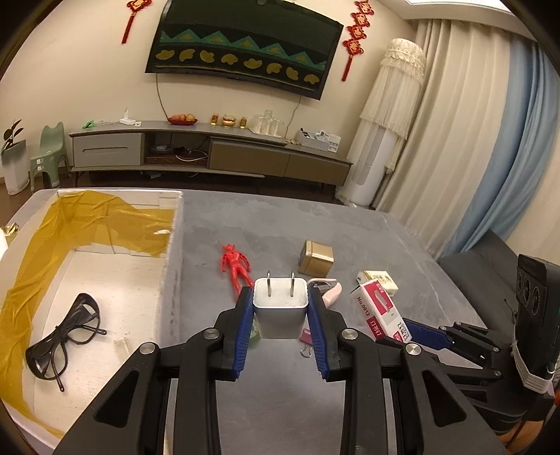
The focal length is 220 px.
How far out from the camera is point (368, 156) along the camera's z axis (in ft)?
5.521

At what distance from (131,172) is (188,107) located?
27.49 inches

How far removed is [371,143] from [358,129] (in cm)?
21.0

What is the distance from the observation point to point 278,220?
51.1cm

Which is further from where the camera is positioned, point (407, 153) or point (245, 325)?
point (407, 153)

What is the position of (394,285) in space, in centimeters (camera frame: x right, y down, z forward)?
(22.7, 9.6, 37.8)

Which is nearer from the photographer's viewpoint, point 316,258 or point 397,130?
point 316,258

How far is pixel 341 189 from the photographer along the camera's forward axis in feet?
6.325

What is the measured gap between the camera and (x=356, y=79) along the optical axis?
5.081ft

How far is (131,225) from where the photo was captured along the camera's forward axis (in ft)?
0.867

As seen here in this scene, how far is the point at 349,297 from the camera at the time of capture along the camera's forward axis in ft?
1.183

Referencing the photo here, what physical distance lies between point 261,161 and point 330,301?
1.336 meters

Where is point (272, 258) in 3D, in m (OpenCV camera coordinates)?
(-0.014, 0.038, 0.395)

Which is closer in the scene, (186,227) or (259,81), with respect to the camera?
(186,227)

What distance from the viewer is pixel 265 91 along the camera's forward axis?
1.455m

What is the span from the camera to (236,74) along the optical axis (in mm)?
1216

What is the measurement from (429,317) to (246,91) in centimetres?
178.9

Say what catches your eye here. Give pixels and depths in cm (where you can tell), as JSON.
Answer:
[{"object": "box", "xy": [173, 245]}, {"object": "table", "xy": [280, 224], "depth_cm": 49.6}]
